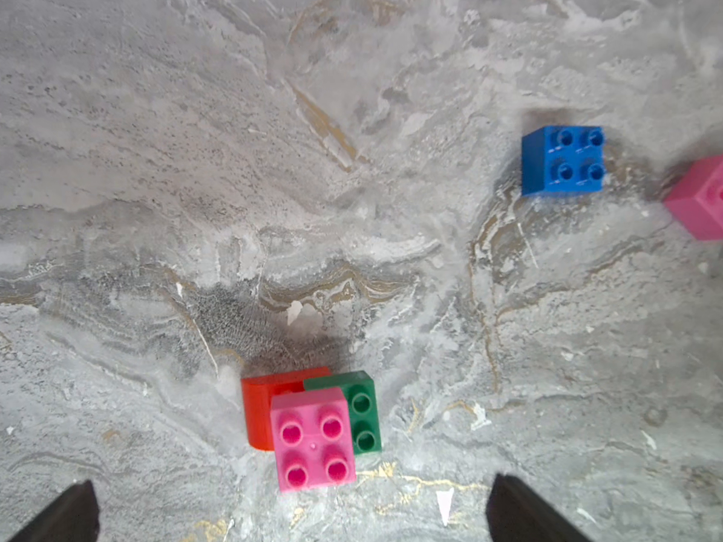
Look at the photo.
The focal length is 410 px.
Q1. checking depth order, pixel (549, 493) or pixel (0, 541) nearer the camera?
A1. pixel (0, 541)

Q2. What's the range from the camera to pixel (172, 136)?
A2. 0.199 m

Q3. How far apart are pixel (0, 541) and pixel (627, 251) in real space, point to point?
A3. 0.369 m

Q4. dist pixel (172, 136) to pixel (156, 382)?
A4. 0.121 m

Q5. distance from pixel (549, 493) to pixel (381, 536)?
A5. 0.098 m

Q6. Quick one: depth of pixel (156, 382)?
A6. 0.199 m

Q7. Let me know the depth of pixel (290, 175).
A7. 0.214 m

